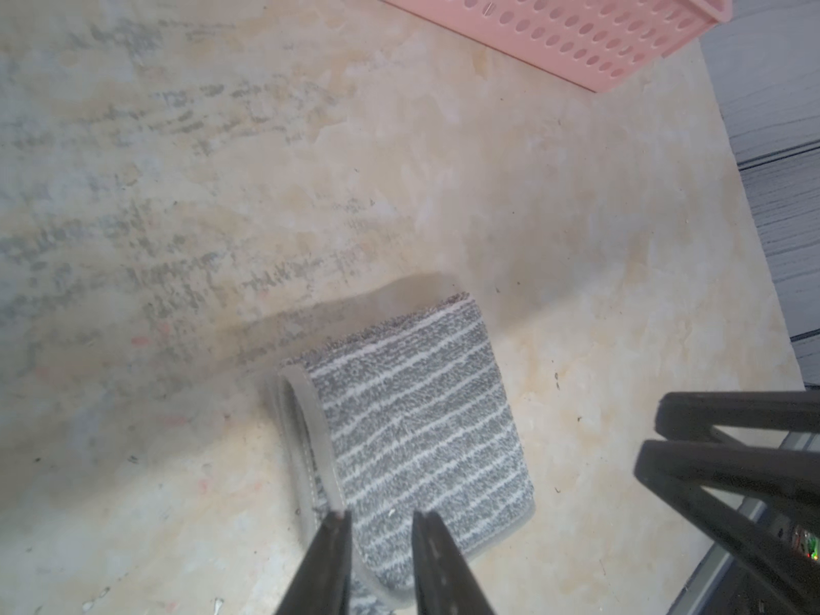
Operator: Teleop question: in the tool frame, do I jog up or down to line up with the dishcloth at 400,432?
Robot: down
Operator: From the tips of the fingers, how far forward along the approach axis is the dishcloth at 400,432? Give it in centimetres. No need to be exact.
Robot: roughly 6 cm
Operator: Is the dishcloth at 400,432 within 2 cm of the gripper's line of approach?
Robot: no
